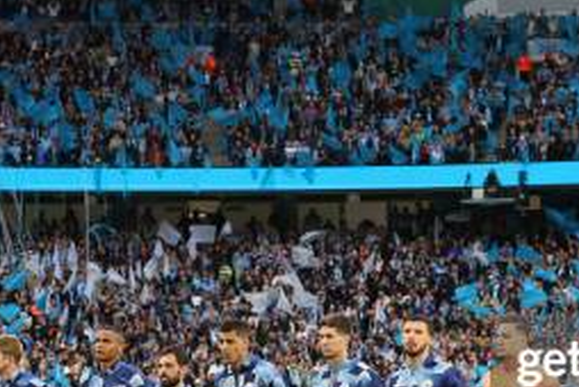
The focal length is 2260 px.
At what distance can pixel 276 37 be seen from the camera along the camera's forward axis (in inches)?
2690

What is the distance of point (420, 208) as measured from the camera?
67.2 metres

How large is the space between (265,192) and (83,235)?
5.31 metres

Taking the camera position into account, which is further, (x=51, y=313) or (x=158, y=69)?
(x=158, y=69)

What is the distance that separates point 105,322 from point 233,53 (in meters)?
13.9

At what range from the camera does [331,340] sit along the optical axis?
1705 cm

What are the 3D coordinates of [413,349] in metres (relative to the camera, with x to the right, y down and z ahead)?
(0.93, 1.17, 16.95)

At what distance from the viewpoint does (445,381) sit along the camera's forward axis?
17.1 meters

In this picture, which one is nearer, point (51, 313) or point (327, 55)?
point (51, 313)

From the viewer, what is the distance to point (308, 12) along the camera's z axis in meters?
70.0

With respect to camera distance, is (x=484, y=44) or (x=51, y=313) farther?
(x=484, y=44)

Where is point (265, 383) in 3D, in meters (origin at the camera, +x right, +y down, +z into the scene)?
(-0.19, 1.52, 18.04)

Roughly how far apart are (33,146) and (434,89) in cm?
1195

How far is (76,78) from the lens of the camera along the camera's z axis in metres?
65.9

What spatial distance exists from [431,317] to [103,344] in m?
40.6

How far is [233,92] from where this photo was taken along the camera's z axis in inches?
2614

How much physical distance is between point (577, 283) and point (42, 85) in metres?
16.8

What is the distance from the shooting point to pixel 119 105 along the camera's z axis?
6537 cm

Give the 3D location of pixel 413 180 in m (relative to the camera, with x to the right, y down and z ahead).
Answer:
(3.48, -0.35, 63.28)

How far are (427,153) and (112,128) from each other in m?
8.93

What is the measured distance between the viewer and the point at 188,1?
7005 cm
